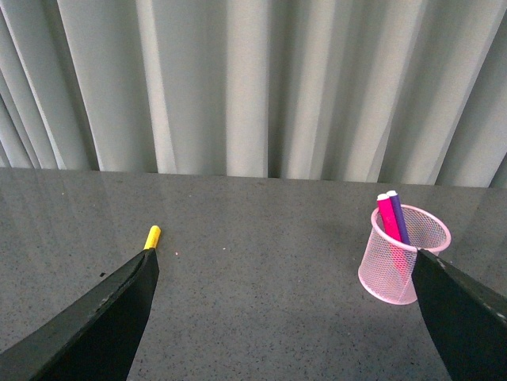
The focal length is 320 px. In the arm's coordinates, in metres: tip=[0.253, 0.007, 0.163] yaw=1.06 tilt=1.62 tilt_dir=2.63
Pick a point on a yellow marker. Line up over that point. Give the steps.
Yellow marker: pixel (152, 240)
Going straight down, the gripper lands: below the picture
Error right in the picture ≈ -0.150 m
Error up in the picture ≈ 0.301 m
Picture right, in the arm's axes = (cos(yaw), sin(yaw)) = (cos(1.06), sin(1.06)) = (0.489, 0.872)
Picture up, in the arm's axes = (-sin(yaw), cos(yaw)) = (-0.872, 0.489)
Move = error right · picture right + error up · picture up = -0.150 · (0.489, 0.872) + 0.301 · (-0.872, 0.489) = (-0.336, 0.016) m
Goal = tip + move = (0.253, 0.007) + (-0.336, 0.016) = (-0.083, 0.023) m
Distance to move = √((-0.336)² + 0.016²) = 0.336 m
Lined up to begin with (within 0.02 m)? 0.336 ≥ 0.02, so no
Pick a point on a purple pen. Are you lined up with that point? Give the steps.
Purple pen: pixel (393, 196)
Going straight down, the gripper lands: below the picture
Error right in the picture ≈ 0.163 m
Error up in the picture ≈ 0.255 m
Picture right, in the arm's axes = (cos(yaw), sin(yaw)) = (cos(1.06), sin(1.06)) = (0.489, 0.872)
Picture up, in the arm's axes = (-sin(yaw), cos(yaw)) = (-0.872, 0.489)
Move = error right · picture right + error up · picture up = 0.163 · (0.489, 0.872) + 0.255 · (-0.872, 0.489) = (-0.143, 0.267) m
Goal = tip + move = (0.253, 0.007) + (-0.143, 0.267) = (0.110, 0.274) m
Distance to move = √((-0.143)² + 0.267²) = 0.303 m
Lined up (within 0.02 m)? 0.303 ≥ 0.02, so no
